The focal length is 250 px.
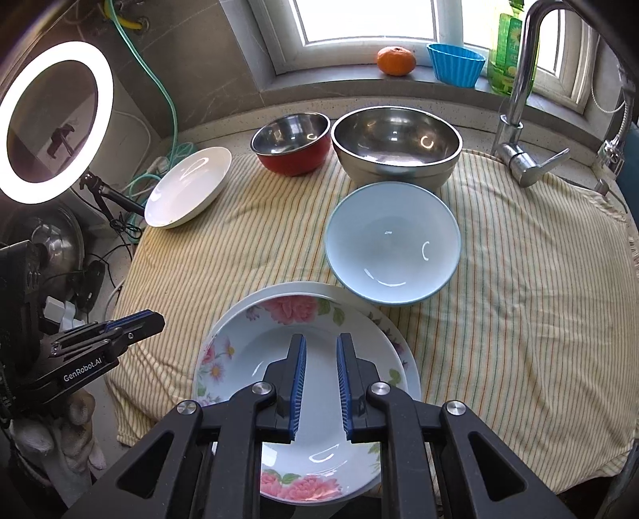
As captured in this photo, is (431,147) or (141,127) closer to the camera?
(431,147)

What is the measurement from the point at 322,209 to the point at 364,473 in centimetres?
26.9

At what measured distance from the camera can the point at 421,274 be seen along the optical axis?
191 millimetres

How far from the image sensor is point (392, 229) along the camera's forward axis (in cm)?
21.2

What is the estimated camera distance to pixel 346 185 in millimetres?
290

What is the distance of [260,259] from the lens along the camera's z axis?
0.895 feet

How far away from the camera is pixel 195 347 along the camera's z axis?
247 millimetres

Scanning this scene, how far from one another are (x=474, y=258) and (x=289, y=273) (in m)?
0.195

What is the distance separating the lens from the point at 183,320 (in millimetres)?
264

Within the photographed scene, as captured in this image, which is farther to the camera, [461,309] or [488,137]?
[488,137]

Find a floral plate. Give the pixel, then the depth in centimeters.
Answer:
(259, 346), 21.0 centimeters

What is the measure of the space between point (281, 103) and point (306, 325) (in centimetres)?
45.6

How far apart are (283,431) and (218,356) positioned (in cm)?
16.1

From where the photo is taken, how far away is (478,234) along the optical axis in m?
0.229

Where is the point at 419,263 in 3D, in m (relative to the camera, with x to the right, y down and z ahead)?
(0.083, -0.012, 0.197)

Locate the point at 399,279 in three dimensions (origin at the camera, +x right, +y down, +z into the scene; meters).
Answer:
(0.067, 0.001, 0.202)

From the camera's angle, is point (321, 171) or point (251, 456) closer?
point (251, 456)

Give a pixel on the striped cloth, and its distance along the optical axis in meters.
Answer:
(519, 280), 0.197 meters

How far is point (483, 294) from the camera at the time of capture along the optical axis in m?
0.204
